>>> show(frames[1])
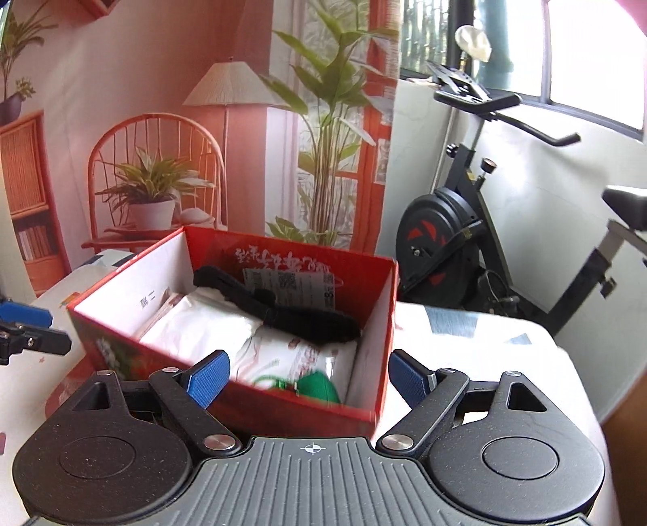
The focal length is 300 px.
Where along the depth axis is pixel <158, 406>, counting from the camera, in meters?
0.080
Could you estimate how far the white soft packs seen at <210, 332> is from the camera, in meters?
0.322
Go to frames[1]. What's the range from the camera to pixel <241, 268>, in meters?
0.422
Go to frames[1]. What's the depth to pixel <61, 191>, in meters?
0.633
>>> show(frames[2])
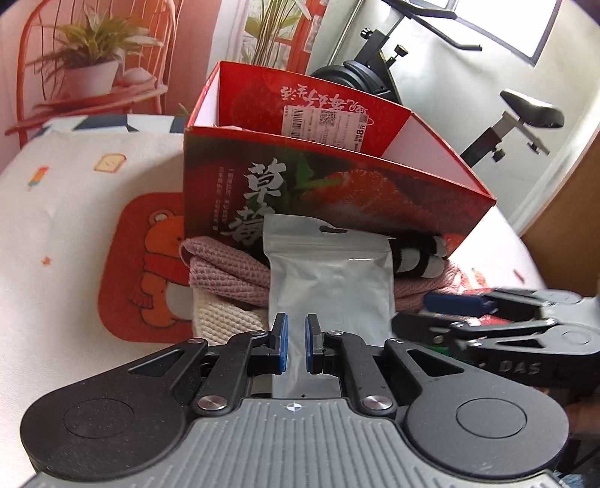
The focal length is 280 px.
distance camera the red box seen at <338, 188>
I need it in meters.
0.206
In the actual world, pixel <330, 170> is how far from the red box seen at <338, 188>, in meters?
0.018
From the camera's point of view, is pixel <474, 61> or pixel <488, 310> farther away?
pixel <474, 61>
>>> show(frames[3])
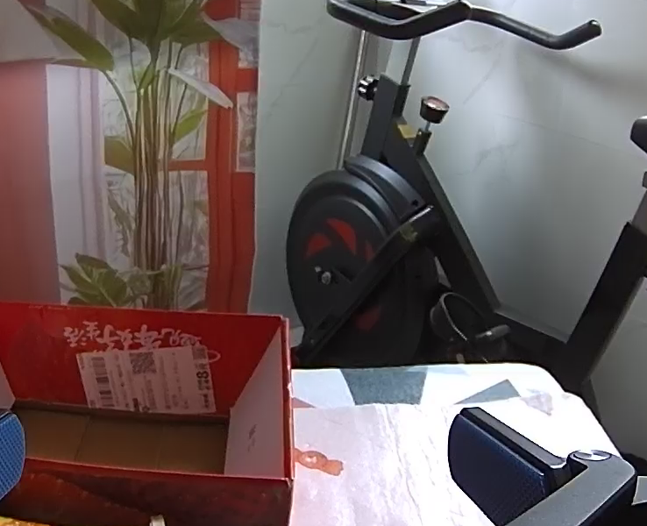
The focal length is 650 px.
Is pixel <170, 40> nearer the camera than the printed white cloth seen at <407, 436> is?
nope
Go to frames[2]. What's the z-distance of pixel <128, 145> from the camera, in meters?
0.331
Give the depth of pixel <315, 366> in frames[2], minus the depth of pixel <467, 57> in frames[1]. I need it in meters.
-0.927
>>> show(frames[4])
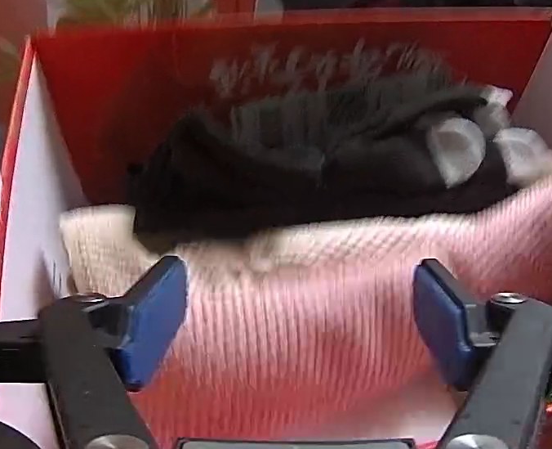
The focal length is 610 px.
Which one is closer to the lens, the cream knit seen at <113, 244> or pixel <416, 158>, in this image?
cream knit seen at <113, 244>
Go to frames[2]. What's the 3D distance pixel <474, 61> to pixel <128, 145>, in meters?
1.299
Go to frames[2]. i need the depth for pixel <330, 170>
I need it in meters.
0.193
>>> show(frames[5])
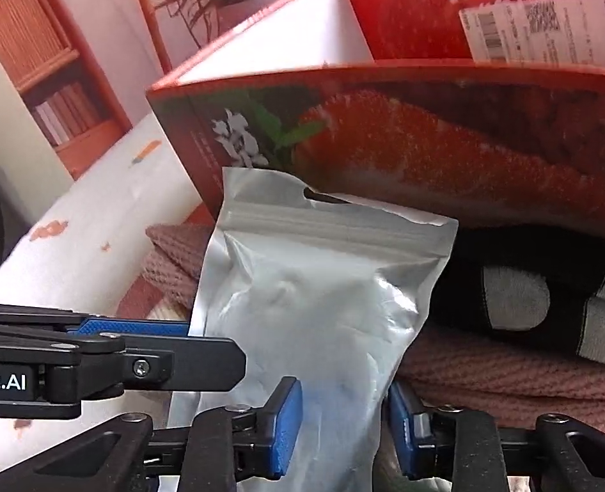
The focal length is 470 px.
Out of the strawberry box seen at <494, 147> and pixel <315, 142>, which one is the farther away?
pixel <315, 142>
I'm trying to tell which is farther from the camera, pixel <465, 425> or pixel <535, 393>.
pixel <535, 393>
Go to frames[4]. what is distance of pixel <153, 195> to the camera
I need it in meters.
0.242
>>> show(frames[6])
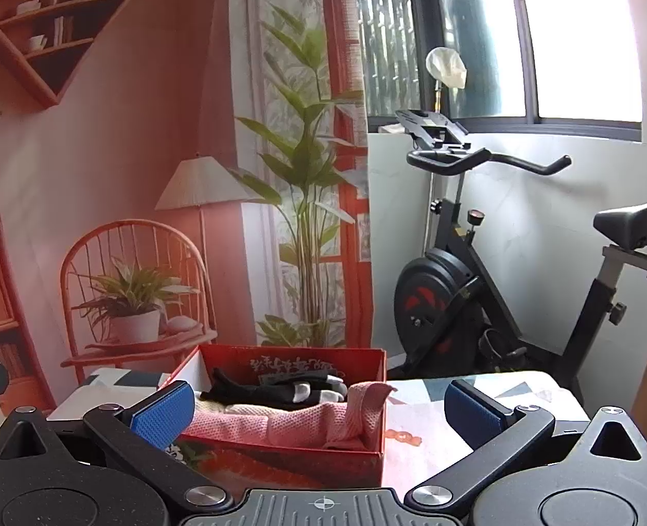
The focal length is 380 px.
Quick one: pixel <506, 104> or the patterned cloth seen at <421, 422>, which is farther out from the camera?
pixel <506, 104>
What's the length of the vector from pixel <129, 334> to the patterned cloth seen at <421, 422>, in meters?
0.788
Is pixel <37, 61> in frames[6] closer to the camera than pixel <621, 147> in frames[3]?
yep
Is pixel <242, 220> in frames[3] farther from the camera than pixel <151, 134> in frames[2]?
yep
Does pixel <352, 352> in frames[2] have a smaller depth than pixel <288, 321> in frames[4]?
yep
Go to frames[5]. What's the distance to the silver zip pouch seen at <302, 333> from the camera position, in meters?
0.151
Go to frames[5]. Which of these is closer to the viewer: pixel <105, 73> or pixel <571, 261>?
pixel <571, 261>
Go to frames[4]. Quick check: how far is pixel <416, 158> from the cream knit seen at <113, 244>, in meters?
0.131
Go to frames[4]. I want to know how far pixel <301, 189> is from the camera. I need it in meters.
0.238
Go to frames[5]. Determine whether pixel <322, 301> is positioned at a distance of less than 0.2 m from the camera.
yep
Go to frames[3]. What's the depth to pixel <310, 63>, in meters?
1.609
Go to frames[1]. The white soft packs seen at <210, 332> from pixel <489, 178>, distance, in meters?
1.265
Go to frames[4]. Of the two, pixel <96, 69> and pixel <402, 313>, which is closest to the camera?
pixel <402, 313>
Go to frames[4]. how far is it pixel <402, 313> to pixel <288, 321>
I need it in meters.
0.041
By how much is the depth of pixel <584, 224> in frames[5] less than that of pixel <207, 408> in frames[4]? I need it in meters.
0.040
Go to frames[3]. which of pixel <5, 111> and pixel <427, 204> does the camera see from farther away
pixel <427, 204>
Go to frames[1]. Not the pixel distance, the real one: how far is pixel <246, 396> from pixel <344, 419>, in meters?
0.068
